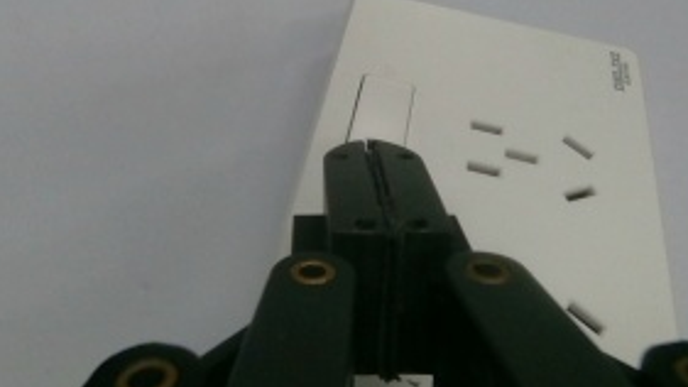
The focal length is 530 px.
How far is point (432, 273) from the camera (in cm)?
7.7
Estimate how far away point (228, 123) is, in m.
0.160
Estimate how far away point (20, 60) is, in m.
0.168
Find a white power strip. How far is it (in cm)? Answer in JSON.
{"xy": [505, 99], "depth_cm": 14.0}
